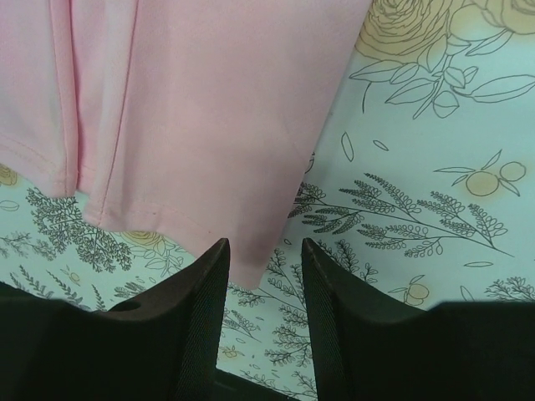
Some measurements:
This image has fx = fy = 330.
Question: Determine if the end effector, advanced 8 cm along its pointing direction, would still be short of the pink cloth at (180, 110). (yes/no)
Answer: no

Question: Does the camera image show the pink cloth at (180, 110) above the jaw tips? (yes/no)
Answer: yes

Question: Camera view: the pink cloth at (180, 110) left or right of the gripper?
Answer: left

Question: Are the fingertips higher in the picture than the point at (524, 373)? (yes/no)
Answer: yes

